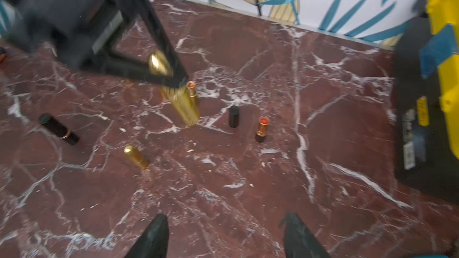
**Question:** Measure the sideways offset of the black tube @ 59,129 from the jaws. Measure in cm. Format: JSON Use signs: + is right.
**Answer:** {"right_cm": -28.7}

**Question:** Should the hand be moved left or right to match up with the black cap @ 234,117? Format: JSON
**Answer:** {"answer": "right"}

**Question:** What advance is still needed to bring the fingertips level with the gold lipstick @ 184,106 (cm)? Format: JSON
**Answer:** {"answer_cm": 11.5}

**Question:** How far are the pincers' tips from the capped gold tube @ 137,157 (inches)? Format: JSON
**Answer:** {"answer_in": 11.2}

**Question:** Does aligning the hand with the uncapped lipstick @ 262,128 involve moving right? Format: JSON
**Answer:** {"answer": true}

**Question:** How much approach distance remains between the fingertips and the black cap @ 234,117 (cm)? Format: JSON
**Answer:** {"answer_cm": 27.3}

